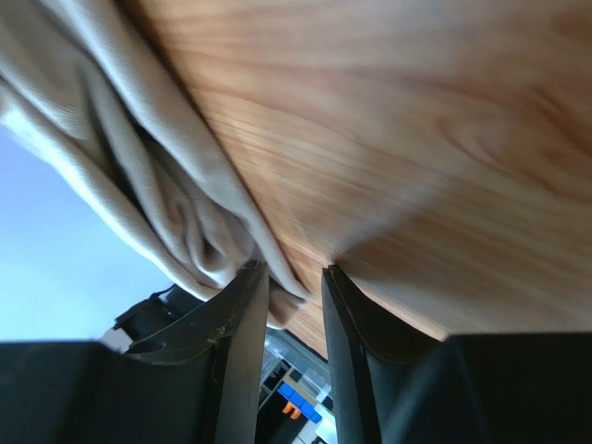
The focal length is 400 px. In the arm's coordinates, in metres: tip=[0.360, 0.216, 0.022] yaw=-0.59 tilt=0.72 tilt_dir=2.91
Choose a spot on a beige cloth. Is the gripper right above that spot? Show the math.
Beige cloth: at (39, 66)
Spot straight below the gripper: (308, 250)
Gap right in the image ≈ -0.071 m
Gap up in the image ≈ 0.067 m
Image right, in the arm's axes = (cos(yaw), sin(yaw)) = (cos(-0.59), sin(-0.59)) = (0.831, -0.556)
Image up, in the arm's axes = (-sin(yaw), cos(yaw)) = (0.556, 0.831)
Move = gap right * image right + gap up * image up = -0.071 * (0.831, -0.556) + 0.067 * (0.556, 0.831) = (-0.022, 0.095) m
New position = tip + move = (0.360, 0.216) + (-0.022, 0.095) = (0.338, 0.311) m
Distance to move = sqrt((-0.022)^2 + 0.095^2) = 0.098 m
Lined up (within 0.02 m)? 0.098 >= 0.02, so no
